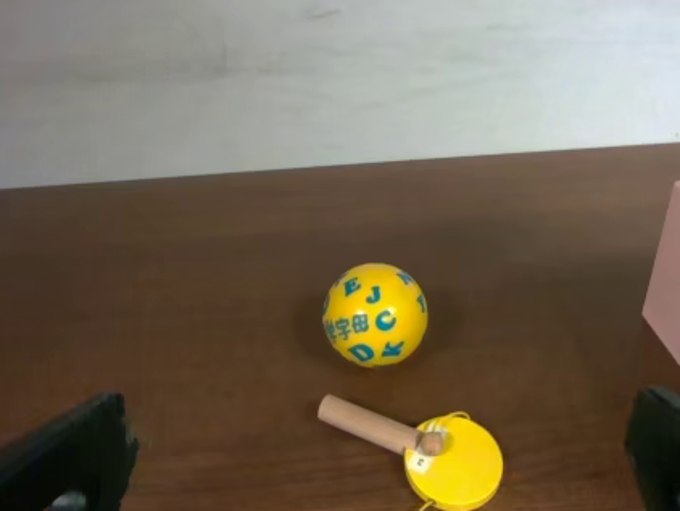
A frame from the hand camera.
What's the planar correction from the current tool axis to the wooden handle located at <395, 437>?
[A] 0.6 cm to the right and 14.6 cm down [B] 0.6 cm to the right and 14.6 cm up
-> A
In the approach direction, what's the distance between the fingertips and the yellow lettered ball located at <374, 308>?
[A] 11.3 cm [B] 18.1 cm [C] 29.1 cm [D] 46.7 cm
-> B
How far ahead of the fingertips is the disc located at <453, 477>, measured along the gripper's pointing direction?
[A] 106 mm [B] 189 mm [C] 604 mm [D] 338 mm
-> A
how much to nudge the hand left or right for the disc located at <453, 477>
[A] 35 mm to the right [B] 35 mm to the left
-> A
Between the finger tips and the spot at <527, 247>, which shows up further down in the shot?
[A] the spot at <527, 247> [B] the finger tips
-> B
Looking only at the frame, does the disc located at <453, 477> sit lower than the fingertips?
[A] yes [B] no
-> A
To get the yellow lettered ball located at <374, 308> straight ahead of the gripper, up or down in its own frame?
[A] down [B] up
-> A
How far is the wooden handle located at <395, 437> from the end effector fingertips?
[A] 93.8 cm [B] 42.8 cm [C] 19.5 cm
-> C
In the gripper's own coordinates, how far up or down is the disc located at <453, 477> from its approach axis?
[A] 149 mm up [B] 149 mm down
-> B
